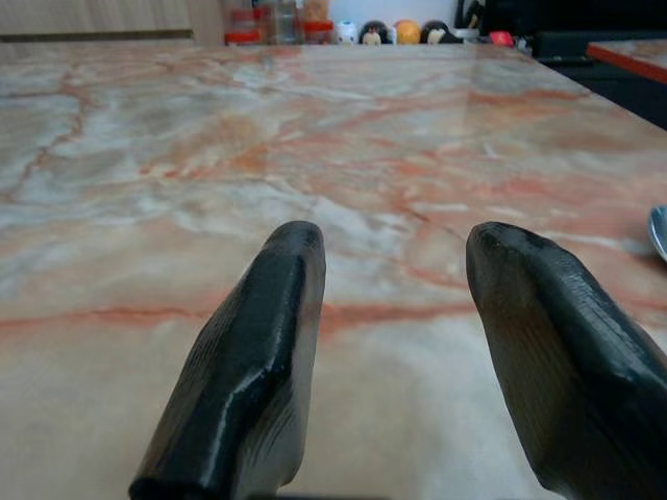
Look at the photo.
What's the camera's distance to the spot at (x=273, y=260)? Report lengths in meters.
0.075

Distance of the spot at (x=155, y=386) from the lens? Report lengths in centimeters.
15.8

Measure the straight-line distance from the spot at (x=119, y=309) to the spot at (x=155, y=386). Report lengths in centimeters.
5.3

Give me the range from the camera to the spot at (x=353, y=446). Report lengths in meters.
0.137

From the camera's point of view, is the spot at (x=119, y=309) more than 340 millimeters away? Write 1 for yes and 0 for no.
0

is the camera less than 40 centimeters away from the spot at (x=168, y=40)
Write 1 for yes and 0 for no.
0

